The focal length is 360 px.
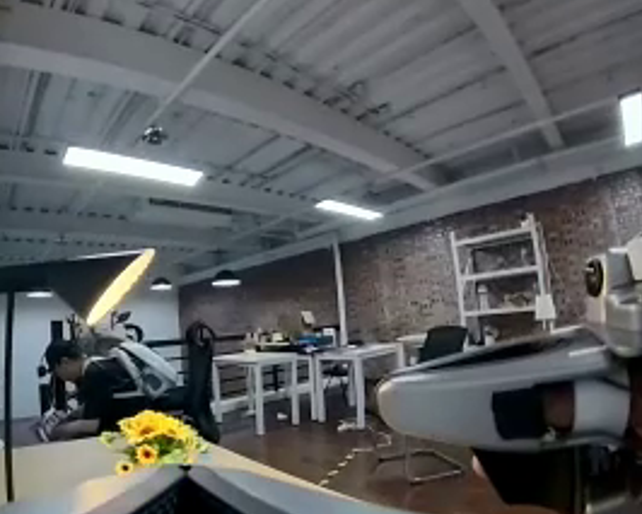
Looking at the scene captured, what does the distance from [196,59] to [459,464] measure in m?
3.23

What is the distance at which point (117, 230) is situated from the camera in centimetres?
428.1

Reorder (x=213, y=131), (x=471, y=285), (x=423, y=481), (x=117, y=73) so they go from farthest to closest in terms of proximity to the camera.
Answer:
(x=471, y=285)
(x=213, y=131)
(x=423, y=481)
(x=117, y=73)

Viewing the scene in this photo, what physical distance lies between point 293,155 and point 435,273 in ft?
8.00

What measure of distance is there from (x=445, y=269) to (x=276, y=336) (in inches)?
94.50

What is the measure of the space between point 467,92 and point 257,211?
2.76 meters

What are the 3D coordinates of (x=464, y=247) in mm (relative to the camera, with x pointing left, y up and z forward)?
(-1808, 130, 4785)

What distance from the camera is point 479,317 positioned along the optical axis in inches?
177.94

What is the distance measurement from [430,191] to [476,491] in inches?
140.15

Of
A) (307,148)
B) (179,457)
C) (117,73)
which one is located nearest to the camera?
(179,457)

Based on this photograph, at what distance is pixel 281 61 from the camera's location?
2.56 m

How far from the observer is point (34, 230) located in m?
3.64

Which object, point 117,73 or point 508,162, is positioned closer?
point 117,73

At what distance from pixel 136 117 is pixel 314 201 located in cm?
294.2

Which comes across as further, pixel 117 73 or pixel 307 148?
pixel 307 148

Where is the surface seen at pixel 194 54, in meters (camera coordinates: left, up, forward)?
(0.739, 1.357, 2.142)

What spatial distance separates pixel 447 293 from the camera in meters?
4.95

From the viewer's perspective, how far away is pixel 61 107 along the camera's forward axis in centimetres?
228.9

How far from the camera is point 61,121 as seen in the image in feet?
8.03

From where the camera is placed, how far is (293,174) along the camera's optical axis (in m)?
4.58

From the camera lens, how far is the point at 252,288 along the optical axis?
17.112 ft

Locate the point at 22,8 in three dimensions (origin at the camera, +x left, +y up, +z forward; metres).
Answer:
(1.439, 1.423, 1.302)

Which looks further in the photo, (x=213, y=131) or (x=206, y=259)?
(x=206, y=259)
